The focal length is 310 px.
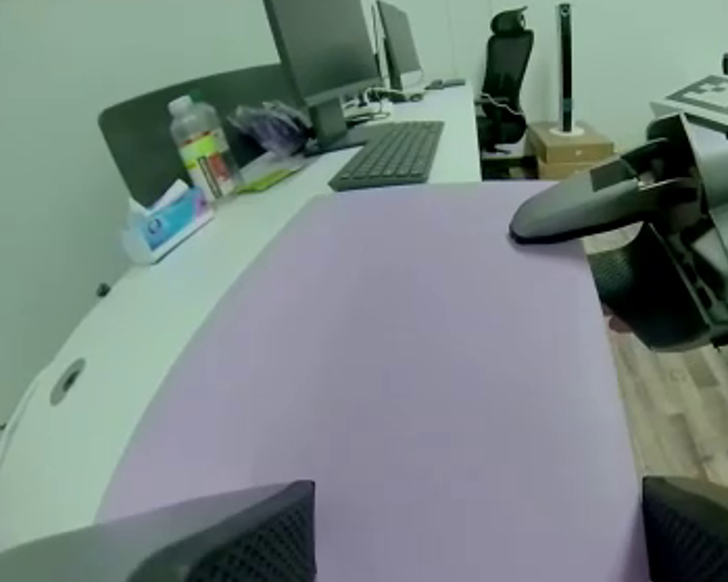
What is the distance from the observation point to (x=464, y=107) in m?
0.945

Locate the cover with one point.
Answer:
(422, 403)

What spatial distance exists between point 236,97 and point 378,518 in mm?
945

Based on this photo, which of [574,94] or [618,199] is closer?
[618,199]

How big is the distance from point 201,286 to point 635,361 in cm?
118.6

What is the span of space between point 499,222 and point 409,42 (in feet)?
5.790

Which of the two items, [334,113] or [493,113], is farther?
[493,113]

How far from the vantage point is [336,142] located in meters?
0.761

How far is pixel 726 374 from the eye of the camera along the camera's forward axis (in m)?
0.569

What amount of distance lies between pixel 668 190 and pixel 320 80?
0.636 metres

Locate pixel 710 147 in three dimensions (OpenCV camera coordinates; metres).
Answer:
(0.144, -0.074, 0.079)

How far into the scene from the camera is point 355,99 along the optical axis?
4.048ft

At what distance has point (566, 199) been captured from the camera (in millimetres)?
147

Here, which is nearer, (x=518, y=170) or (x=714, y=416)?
(x=714, y=416)

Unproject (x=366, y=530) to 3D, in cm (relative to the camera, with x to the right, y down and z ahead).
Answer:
(-0.4, 7.1, 8.2)

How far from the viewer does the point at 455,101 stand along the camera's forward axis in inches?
43.50

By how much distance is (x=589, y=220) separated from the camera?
0.139m

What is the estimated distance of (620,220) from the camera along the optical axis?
13.2 cm
